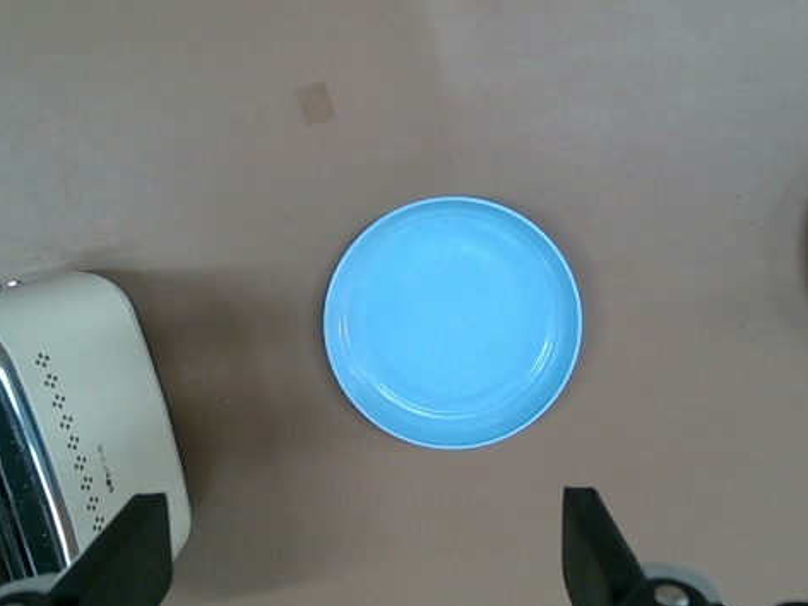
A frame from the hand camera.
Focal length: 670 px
Gripper pointing at the blue plate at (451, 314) with under 30 mm of offset from its axis? Answer yes or no. no
is the toaster more right than the gripper fingers
Answer yes or no. no
Along the approach direction, how far must the gripper still advance to reach the toaster? No need to be exact. about 191 mm
